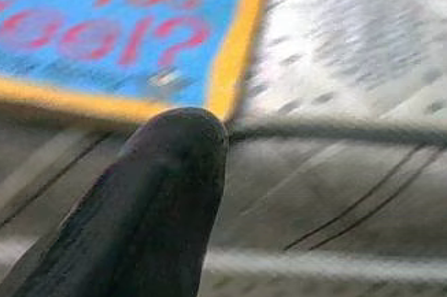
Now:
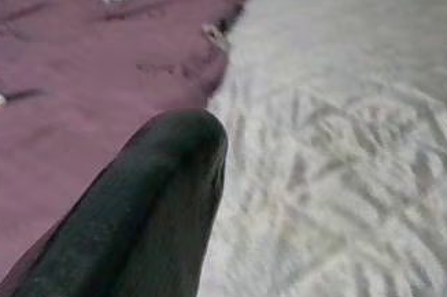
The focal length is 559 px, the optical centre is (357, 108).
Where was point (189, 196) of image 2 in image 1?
on the gripper
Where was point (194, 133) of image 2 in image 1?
on the gripper
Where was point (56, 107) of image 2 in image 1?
out of view
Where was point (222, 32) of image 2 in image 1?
out of view
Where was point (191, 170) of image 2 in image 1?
on the gripper
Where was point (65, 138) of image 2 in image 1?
out of view
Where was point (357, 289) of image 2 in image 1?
out of view
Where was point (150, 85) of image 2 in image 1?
out of view
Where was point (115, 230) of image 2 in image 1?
on the gripper
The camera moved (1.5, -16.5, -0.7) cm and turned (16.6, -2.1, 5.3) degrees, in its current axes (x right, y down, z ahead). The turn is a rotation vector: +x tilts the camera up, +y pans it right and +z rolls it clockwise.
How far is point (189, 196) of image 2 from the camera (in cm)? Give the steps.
Match in image 1: it moves with the camera, so can't triangulate
Depth by eye ~ 8.2 cm
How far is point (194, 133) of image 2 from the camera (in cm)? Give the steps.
Match in image 1: it moves with the camera, so can't triangulate
Depth by eye ~ 8.8 cm
